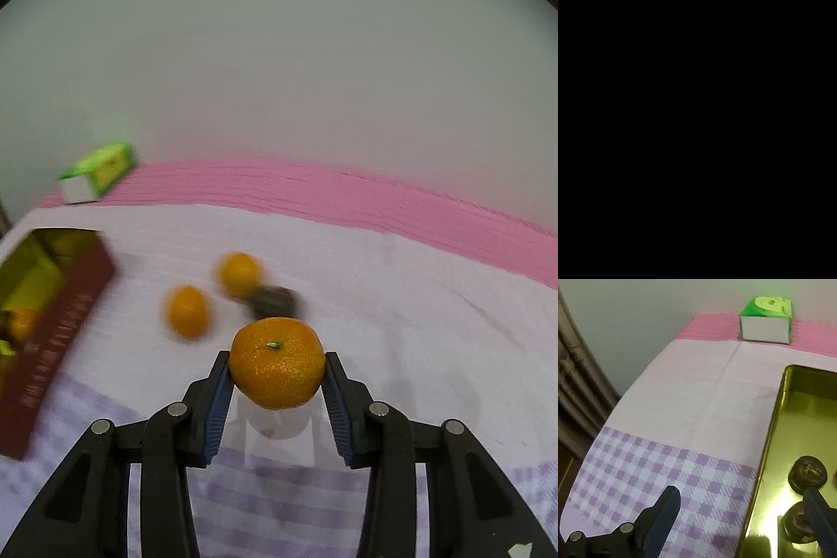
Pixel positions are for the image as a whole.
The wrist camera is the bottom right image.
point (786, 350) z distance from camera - 31.2cm
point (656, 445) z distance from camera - 24.7cm
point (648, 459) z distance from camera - 23.7cm
